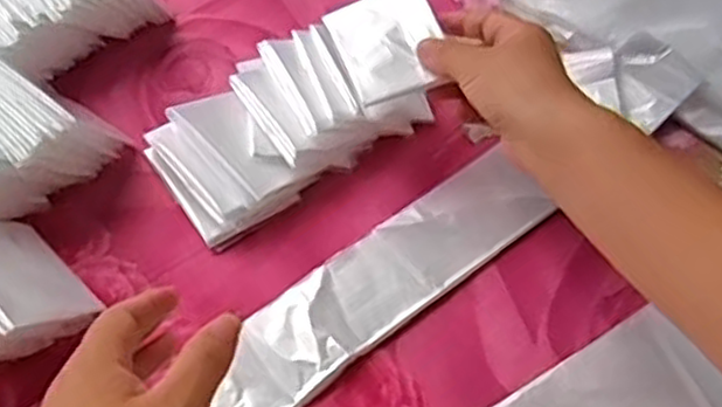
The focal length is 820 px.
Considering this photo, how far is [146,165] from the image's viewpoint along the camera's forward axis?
511 millimetres

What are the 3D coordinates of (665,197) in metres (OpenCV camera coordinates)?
(0.133, -0.004, 0.361)

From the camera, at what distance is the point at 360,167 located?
0.515m

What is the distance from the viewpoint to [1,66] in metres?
0.481

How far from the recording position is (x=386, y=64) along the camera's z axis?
0.488m

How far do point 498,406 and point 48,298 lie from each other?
24.1 cm

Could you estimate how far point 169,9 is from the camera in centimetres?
58.3

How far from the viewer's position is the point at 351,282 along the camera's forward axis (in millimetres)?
470

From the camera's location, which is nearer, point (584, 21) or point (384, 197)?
point (384, 197)

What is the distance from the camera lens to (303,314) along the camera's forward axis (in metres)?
0.456

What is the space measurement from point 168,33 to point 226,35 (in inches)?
1.60

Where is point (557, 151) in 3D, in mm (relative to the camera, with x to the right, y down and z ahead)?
(95, -26, 401)

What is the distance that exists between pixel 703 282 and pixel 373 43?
23.8 cm

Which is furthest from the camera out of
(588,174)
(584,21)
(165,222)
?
(584,21)

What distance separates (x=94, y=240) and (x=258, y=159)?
0.107m

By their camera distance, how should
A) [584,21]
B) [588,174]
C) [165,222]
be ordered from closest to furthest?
[588,174]
[165,222]
[584,21]

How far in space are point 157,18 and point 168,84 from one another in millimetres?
59

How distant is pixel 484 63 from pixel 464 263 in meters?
0.119

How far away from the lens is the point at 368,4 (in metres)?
0.507

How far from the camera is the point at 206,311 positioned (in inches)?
18.29

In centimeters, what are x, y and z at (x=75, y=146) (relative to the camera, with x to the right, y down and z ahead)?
(-16.4, -3.4, 47.2)

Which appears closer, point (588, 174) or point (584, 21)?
point (588, 174)
